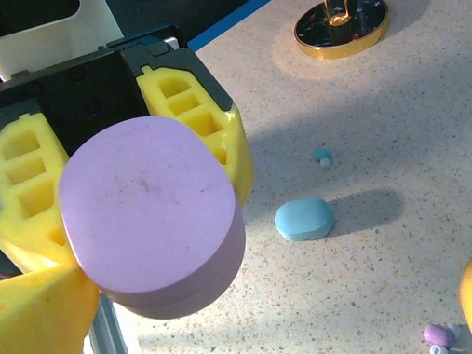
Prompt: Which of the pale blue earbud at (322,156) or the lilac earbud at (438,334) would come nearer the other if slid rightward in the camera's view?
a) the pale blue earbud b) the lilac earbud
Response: a

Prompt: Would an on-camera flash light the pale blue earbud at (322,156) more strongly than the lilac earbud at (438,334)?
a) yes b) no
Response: b

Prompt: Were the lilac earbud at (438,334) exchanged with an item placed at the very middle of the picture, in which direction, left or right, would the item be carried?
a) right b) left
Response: a

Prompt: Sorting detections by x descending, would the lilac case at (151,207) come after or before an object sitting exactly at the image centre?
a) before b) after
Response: b

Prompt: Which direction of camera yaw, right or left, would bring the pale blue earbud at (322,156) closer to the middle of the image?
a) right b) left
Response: a

